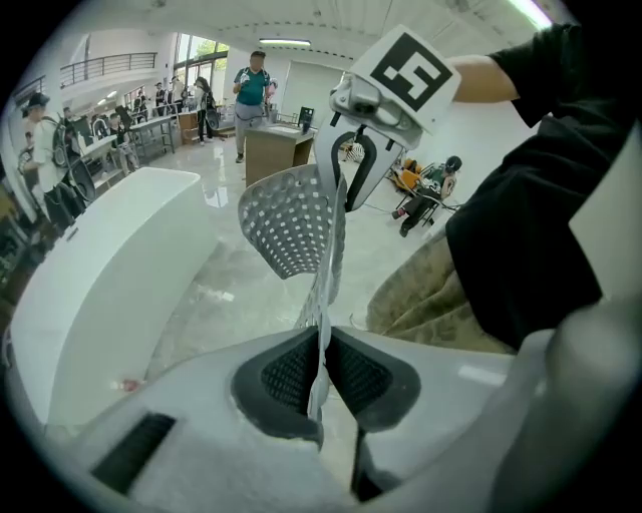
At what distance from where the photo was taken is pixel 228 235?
1.166 meters

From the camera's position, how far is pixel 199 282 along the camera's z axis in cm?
85.6

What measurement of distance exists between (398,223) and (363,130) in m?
2.206

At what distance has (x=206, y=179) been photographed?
1.638 meters

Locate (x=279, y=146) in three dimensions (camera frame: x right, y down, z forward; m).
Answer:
(-0.359, -0.886, 1.088)

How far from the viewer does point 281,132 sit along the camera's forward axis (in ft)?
3.447

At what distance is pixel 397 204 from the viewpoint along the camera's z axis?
247.5cm

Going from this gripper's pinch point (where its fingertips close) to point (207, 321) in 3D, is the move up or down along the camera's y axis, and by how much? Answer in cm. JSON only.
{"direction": "down", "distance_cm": 35.9}

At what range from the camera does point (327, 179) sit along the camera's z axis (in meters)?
0.157

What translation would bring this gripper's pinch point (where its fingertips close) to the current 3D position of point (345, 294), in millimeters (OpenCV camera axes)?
(168, 262, 1007)

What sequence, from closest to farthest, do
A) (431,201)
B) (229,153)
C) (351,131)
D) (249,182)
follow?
(351,131), (249,182), (431,201), (229,153)

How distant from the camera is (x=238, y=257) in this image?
1.069 meters

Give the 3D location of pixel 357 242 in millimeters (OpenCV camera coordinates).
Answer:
(363, -100, 1531)

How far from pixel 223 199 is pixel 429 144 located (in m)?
4.329

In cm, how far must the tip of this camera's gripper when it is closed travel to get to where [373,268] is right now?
134.1

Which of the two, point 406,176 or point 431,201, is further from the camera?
point 406,176

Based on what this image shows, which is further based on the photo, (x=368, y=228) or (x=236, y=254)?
(x=368, y=228)

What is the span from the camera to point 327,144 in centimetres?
13.6

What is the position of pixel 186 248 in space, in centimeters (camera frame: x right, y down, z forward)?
(-83.4, -2.2, 74.3)

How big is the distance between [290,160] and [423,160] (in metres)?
3.496

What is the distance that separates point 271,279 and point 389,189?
2968 millimetres

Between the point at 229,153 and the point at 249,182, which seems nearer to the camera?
the point at 249,182

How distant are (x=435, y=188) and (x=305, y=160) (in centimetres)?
173.8

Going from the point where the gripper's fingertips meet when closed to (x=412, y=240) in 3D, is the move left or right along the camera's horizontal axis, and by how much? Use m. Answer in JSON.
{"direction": "right", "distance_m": 1.197}

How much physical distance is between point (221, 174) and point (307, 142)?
1.319 meters

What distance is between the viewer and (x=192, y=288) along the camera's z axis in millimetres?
815

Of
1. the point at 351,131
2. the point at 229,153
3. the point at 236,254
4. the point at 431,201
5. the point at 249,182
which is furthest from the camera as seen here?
the point at 229,153
